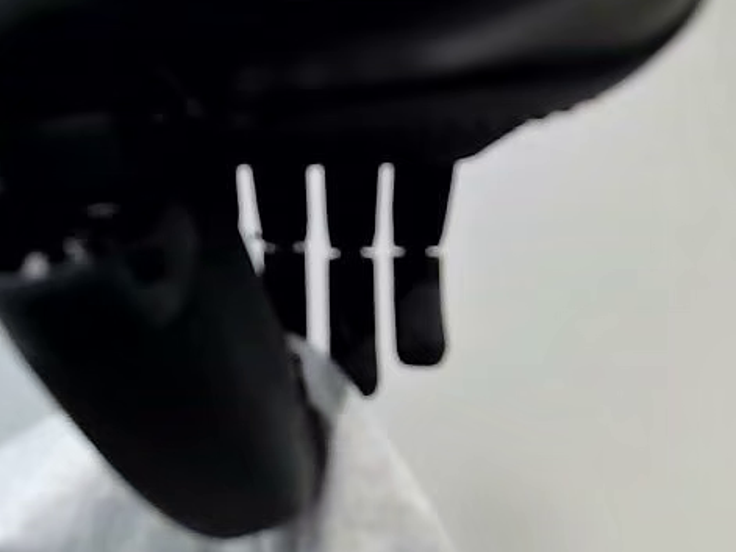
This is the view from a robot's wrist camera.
> Now determine: the spot at pixel x=85, y=494 or the spot at pixel x=294, y=441, which is farther from the camera?
The spot at pixel x=85, y=494
> does the spot at pixel x=405, y=482 sit further than 6 inches away from the lens
No
> How far from the spot at pixel x=294, y=441 is the spot at pixel x=486, y=33?
About 2.6 inches
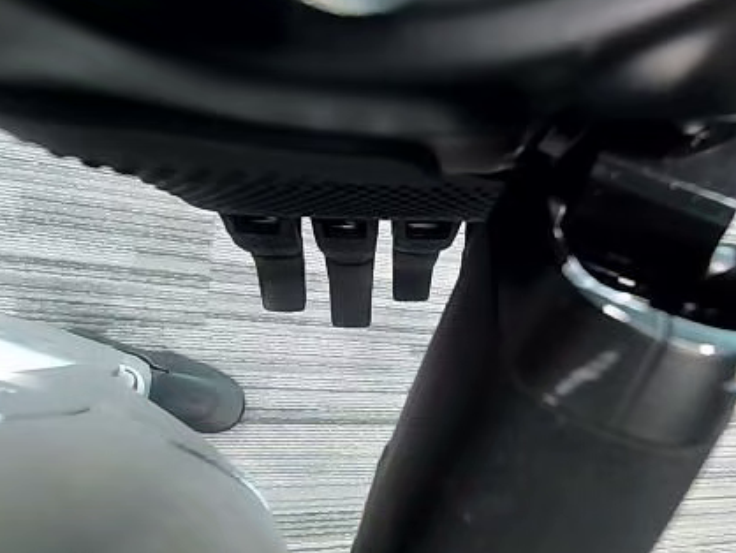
> Now determine: the spot at pixel x=323, y=502 or the spot at pixel x=604, y=423, which is farther from the camera?
The spot at pixel x=323, y=502
> does the spot at pixel x=434, y=189 sit further than 1 inch away from the lens
Yes
> How far from the spot at pixel x=434, y=189 is the spot at pixel x=328, y=513?
About 22.5 inches
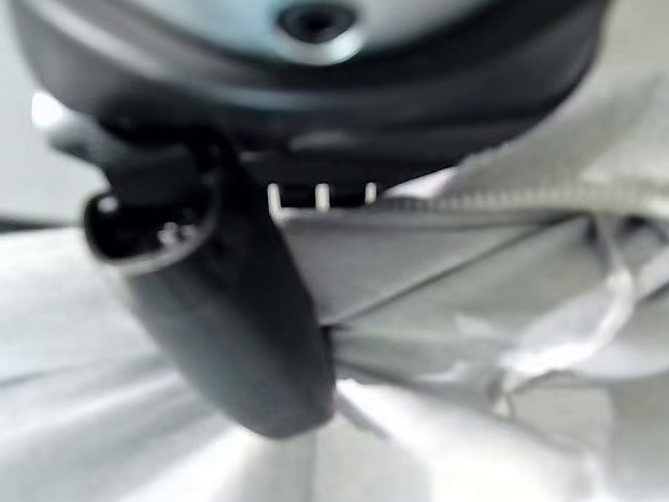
> Now determine: the spot at pixel x=246, y=309 or the spot at pixel x=72, y=424, which is farther from the camera?
The spot at pixel x=72, y=424
> does the spot at pixel x=229, y=40 sit further than 2.3 inches away from the lens
No
> How far from the spot at pixel x=644, y=242 is the spot at pixel x=246, y=309?
About 4.8 inches
